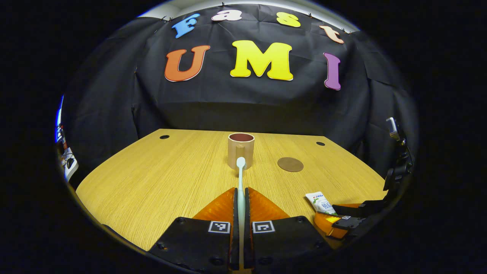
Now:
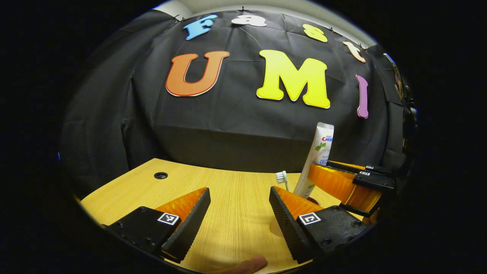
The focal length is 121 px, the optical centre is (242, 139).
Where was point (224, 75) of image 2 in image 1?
[206, 63]
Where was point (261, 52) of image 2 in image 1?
[233, 43]
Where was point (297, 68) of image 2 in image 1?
[263, 52]
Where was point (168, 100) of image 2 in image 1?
[167, 85]
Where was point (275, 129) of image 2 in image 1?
[245, 98]
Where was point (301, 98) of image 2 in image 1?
[265, 74]
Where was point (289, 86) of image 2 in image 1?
[255, 66]
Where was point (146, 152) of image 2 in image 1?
[152, 125]
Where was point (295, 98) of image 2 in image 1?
[260, 74]
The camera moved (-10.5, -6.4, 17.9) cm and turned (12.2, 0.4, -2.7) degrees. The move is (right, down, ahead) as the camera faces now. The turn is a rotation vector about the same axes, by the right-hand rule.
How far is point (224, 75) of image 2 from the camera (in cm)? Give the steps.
Match in image 1: (206, 63)
Lens distortion: too large to triangulate
Depth ≈ 41.5 cm
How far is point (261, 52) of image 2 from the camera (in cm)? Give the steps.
Match in image 1: (233, 43)
Lens distortion: too large to triangulate
Depth ≈ 39.5 cm
